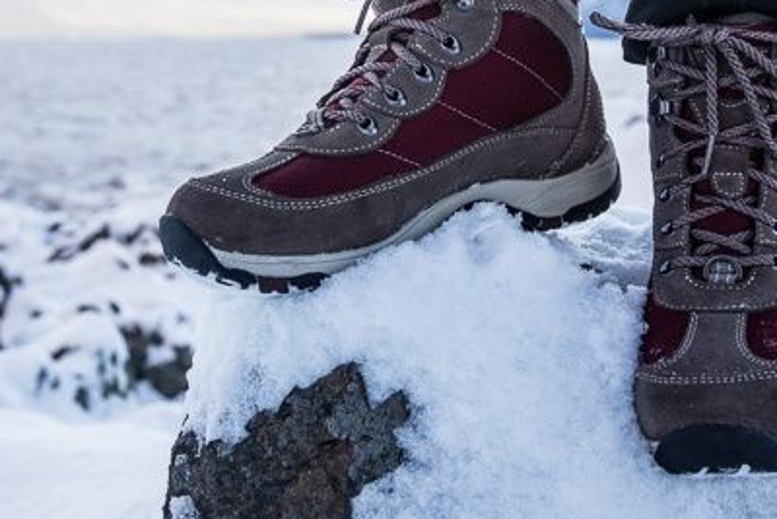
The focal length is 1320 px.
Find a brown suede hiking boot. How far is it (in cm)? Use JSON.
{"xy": [741, 253], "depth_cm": 71.4}
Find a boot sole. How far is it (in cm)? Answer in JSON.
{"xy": [315, 269], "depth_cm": 72.3}
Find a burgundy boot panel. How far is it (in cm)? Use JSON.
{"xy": [453, 117], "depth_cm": 76.4}
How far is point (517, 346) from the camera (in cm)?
73.3
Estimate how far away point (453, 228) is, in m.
0.769
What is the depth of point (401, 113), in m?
0.753
